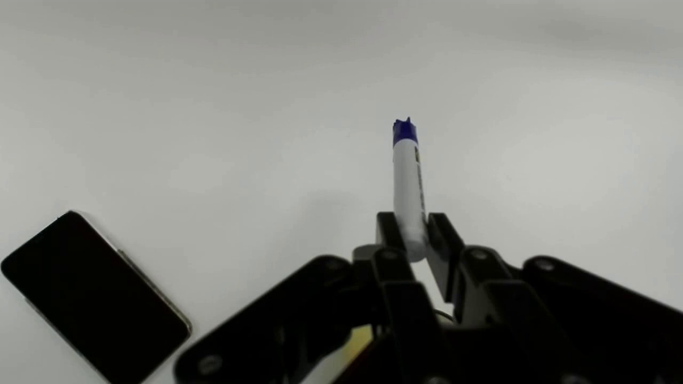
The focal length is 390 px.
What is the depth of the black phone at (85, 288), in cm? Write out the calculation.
True size ≈ 14.6 cm
Endpoints: (35, 236), (159, 364)
Apparent size = √((159 - 35)² + (364 - 236)²) = 178 px
Depth = focal length · true size / apparent size = 390 · 14.6 / 178 = 32.0 cm
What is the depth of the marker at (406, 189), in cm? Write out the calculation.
True size ≈ 1.4 cm
Endpoints: (394, 191), (422, 188)
Apparent size = √((422 - 394)² + (191 - 188)²) = 28 px
Depth = focal length · true size / apparent size = 390 · 1.4 / 28 = 19.5 cm
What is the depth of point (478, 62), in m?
0.452
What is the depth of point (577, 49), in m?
0.488
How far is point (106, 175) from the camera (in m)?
0.344
